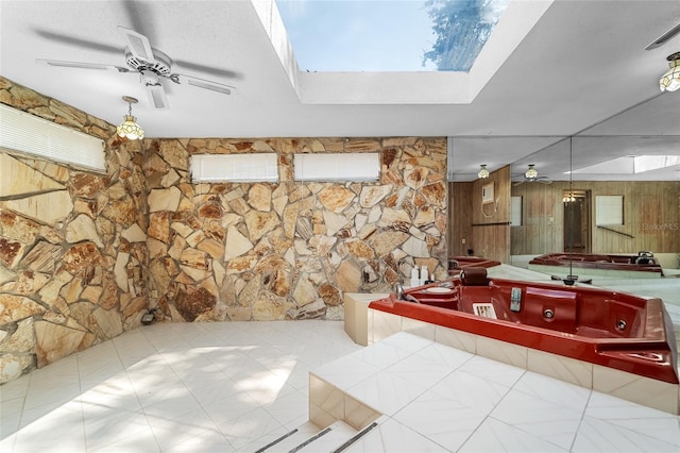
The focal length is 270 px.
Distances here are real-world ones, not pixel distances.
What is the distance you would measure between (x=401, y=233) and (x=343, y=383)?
235 cm

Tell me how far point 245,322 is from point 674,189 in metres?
4.48

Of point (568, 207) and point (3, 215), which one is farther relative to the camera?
point (568, 207)

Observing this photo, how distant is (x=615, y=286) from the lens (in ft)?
8.87

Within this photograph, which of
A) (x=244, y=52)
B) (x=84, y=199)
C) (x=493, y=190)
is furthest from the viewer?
(x=493, y=190)

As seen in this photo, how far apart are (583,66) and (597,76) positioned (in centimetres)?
24

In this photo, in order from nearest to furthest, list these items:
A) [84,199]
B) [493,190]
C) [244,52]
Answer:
[244,52] → [84,199] → [493,190]

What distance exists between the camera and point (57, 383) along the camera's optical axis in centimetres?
206

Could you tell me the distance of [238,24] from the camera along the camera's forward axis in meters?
1.54

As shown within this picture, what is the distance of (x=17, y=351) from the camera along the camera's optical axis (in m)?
2.12

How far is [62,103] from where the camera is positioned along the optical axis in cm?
248

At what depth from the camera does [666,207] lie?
249 centimetres

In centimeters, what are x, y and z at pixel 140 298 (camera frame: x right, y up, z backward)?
(-244, -88, -335)

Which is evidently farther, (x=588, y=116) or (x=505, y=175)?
(x=505, y=175)

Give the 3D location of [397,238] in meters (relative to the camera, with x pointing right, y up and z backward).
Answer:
(0.72, -0.15, -3.41)

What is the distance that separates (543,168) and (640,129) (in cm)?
84

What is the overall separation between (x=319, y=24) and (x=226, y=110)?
114 centimetres

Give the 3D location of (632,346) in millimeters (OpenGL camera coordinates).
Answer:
(1303, -532, -1218)

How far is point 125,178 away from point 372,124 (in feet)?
9.51

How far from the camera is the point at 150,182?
3459 mm

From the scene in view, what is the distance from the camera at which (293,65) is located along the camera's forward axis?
7.23ft

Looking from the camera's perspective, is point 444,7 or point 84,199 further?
point 84,199

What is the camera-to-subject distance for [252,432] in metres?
1.54
